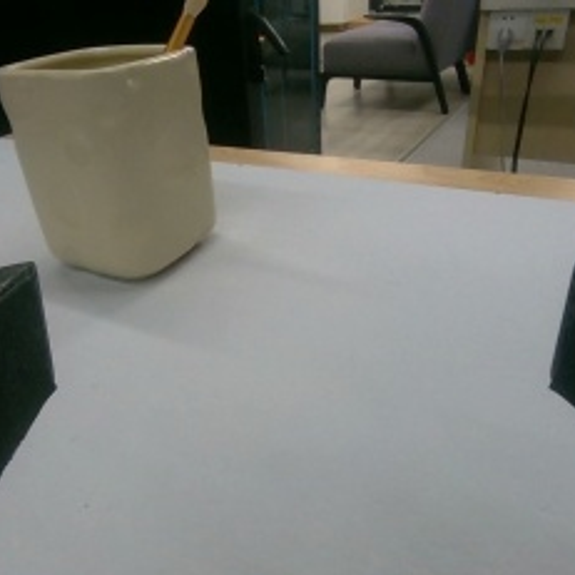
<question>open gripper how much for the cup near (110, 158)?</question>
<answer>3.8 inches or so.</answer>
